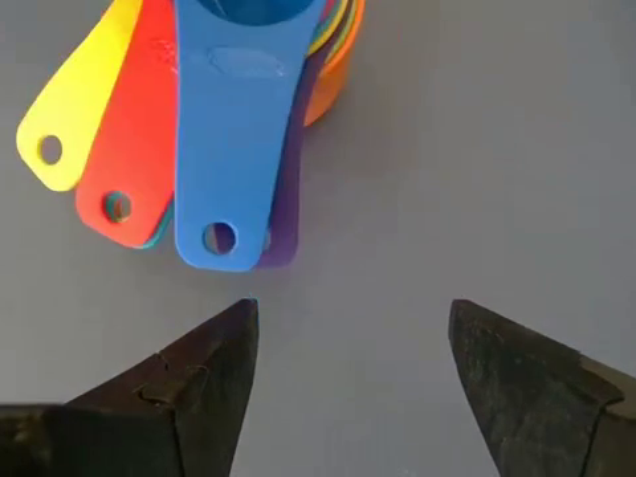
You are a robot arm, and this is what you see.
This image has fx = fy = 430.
To line up on the blue handle located at (240, 66), the camera view shows the gripper should go up.
Laterally, the blue handle located at (240, 66) lies away from the gripper tips by 3.5 centimeters to the left.
The range from the camera to the blue handle located at (240, 66) is 13.8 centimeters.
